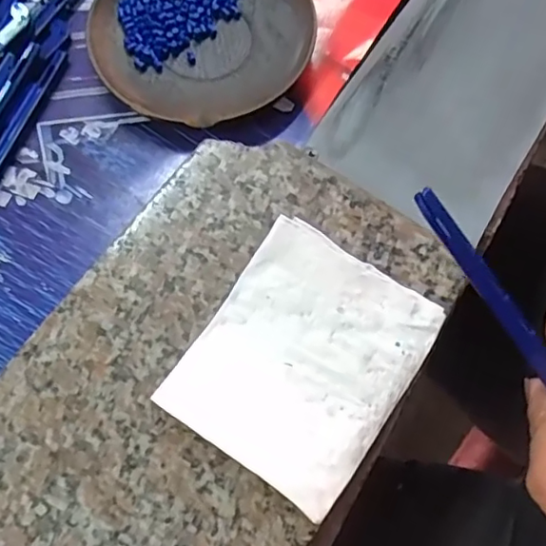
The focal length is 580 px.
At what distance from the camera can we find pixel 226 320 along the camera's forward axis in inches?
9.14

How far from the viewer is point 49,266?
0.264 metres

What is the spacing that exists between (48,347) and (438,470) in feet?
0.993

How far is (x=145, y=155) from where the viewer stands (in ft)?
0.934

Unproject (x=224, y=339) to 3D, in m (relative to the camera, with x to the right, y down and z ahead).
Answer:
(-0.019, 0.026, 0.229)

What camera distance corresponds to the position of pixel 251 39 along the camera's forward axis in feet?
0.998

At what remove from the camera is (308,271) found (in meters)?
0.234

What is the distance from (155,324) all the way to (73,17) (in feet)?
0.630

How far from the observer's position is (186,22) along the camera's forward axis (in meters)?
0.302

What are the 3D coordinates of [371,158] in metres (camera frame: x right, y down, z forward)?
(0.047, -0.055, 0.277)

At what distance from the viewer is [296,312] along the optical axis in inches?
9.13

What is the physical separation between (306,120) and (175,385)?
0.149 meters

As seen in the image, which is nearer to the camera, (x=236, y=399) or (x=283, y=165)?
(x=236, y=399)

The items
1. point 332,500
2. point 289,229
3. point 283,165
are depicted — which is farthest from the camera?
point 283,165

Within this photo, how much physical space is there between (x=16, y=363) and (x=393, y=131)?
199mm

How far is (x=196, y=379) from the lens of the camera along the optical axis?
8.69 inches

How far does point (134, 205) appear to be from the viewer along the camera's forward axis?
274mm

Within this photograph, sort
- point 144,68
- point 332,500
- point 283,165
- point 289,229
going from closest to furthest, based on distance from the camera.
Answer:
1. point 332,500
2. point 289,229
3. point 283,165
4. point 144,68

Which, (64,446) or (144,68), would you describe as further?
(144,68)

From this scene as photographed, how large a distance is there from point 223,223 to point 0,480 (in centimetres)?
13.1

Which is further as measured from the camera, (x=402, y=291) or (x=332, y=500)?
(x=402, y=291)

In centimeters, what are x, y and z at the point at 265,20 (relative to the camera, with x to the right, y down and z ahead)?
(-0.4, -13.5, 30.5)

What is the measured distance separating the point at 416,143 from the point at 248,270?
0.361 feet
